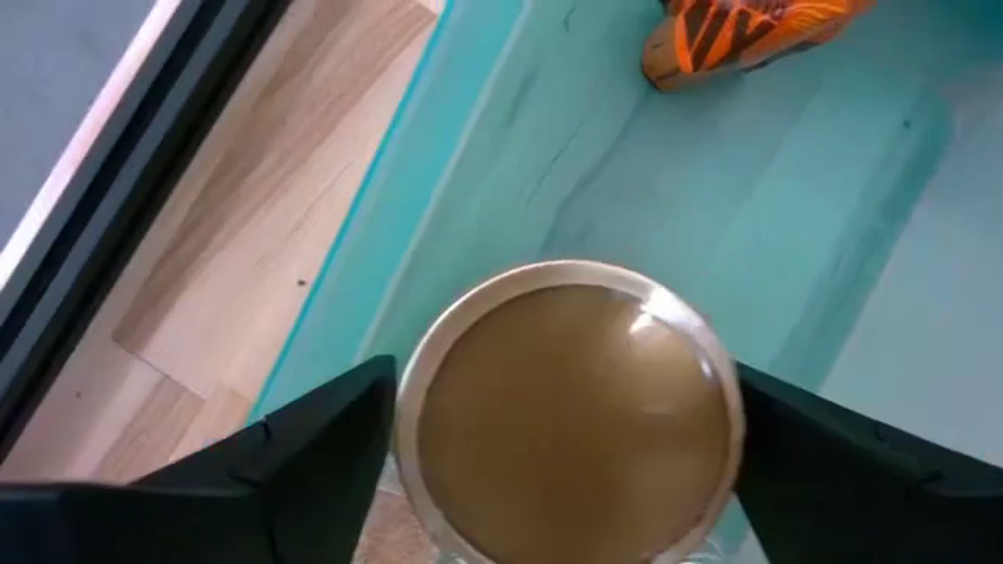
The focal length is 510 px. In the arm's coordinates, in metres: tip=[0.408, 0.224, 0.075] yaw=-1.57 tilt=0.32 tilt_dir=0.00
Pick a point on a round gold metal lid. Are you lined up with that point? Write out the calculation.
Round gold metal lid: at (569, 422)
Where the gripper would land: (552, 375)
Offset right in the image ≈ 0.001 m
Offset up in the image ≈ -0.003 m
Image right, in the arm's axes = (cos(yaw), sin(yaw)) = (cos(-1.57), sin(-1.57)) = (0.001, -1.000)
Image up, in the arm's axes = (-sin(yaw), cos(yaw)) = (1.000, 0.001)
Move = offset right · image right + offset up · image up = 0.001 · (0.001, -1.000) + (-0.003) · (1.000, 0.001) = (-0.003, -0.001) m
Goal = tip + move = (0.408, 0.224) + (-0.003, -0.001) = (0.405, 0.223) m
Length of the move = √((-0.003)² + (-0.001)²) = 0.003 m
Lined up (within 0.02 m)? 0.003 < 0.02, so yes
